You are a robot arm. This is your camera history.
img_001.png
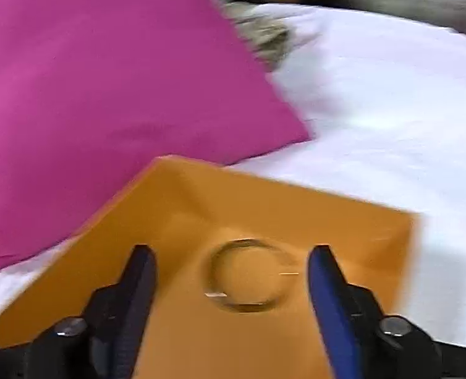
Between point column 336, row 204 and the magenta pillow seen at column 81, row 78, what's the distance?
22.5 centimetres.
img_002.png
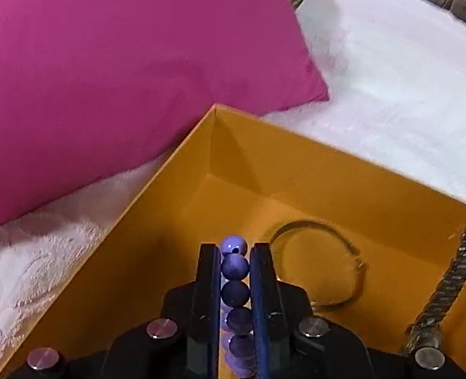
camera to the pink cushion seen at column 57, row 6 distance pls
17.2 centimetres.
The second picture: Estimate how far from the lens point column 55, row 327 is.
13.9 centimetres.
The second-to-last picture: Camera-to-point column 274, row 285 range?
25.8 centimetres.
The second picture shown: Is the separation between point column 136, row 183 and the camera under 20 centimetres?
No.
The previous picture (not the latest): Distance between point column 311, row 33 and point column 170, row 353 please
46.8 centimetres.
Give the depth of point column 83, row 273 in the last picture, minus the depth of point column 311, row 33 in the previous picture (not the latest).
-36.7 centimetres.
